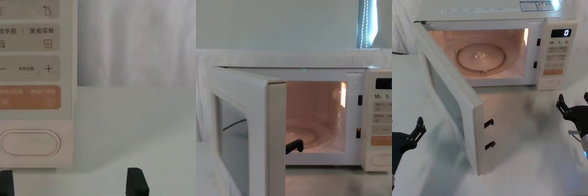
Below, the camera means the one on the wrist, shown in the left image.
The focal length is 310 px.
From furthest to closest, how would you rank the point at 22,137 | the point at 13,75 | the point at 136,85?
the point at 136,85
the point at 22,137
the point at 13,75

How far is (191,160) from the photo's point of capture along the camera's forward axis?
13.60 inches

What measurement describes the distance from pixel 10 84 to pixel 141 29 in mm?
369

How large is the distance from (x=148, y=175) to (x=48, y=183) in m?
0.10

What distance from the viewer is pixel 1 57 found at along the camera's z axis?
24.2 cm

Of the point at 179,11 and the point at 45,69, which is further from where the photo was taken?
the point at 179,11

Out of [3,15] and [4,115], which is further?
[4,115]

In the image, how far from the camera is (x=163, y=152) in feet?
1.16

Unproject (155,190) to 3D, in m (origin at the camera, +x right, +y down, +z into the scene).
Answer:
(0.052, 0.086, 0.299)

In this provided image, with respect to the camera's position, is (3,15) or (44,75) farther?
(44,75)

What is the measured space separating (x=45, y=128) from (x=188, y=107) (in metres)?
0.25

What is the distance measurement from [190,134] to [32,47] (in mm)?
238

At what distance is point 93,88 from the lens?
19.56 inches

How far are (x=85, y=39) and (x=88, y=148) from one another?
27.1 centimetres

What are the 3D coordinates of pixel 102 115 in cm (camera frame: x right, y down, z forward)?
(0.5, 2.3, 42.0)

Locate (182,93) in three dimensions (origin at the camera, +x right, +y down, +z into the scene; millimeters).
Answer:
(130, -8, 500)

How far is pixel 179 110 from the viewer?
1.466ft

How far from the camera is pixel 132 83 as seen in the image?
24.11 inches

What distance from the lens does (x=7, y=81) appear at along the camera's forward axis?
251 mm

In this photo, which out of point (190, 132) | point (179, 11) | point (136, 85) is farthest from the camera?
point (136, 85)

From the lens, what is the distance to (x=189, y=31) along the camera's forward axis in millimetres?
577

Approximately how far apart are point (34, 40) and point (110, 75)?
370 mm

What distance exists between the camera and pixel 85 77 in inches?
23.57
